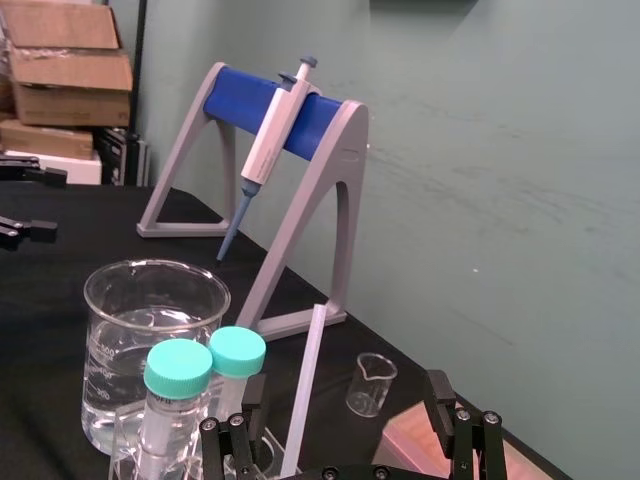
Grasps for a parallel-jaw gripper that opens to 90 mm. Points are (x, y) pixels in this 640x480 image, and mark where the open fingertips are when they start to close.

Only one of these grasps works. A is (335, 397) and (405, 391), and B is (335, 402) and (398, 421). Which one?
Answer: A

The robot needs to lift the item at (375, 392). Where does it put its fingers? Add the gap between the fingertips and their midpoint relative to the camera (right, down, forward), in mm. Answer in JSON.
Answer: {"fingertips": [[339, 375], [397, 402]], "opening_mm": 62, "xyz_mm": [44, 143, 394]}

